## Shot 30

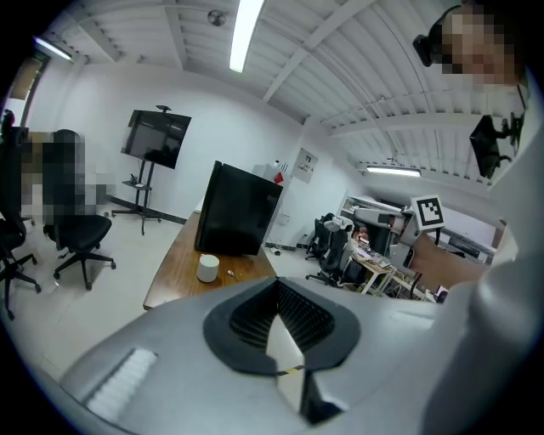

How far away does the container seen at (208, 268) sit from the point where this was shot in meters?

0.4 m

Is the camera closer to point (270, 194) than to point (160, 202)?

Yes

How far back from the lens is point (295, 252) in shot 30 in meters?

2.9 m

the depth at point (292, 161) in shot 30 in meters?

2.3 m

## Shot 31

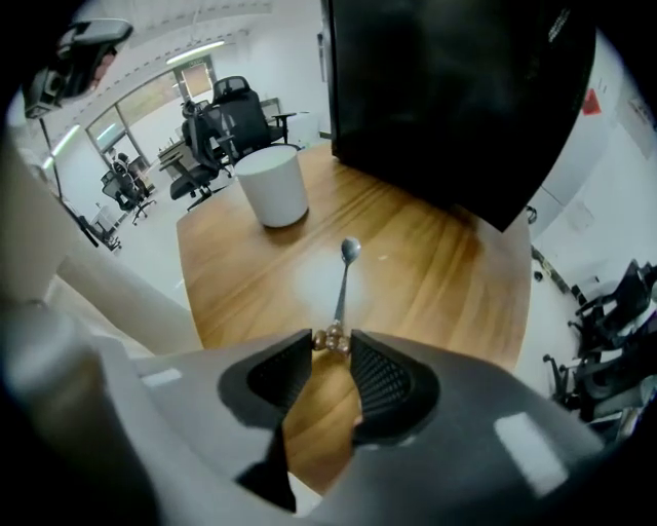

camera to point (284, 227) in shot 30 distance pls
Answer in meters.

2.7 m

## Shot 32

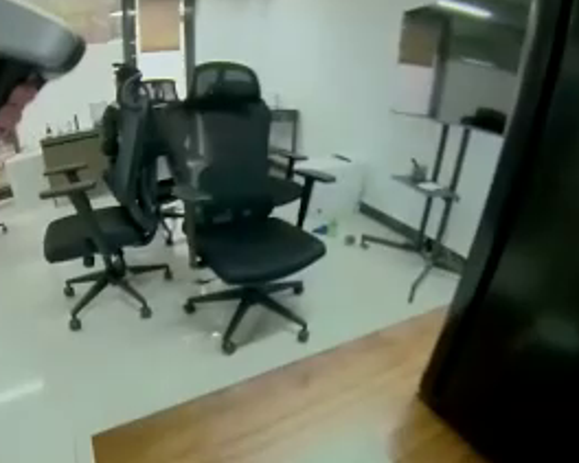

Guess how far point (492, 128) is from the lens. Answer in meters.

1.4 m

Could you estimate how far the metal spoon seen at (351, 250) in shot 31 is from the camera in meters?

0.2 m

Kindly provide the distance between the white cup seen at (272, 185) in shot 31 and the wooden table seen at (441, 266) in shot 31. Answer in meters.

0.2 m

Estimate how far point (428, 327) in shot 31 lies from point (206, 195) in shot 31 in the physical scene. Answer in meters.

2.1 m

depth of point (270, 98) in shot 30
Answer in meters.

1.9 m

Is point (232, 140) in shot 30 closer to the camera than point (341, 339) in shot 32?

No

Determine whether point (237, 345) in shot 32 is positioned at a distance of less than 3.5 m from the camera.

Yes

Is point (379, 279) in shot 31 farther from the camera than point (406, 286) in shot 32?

No

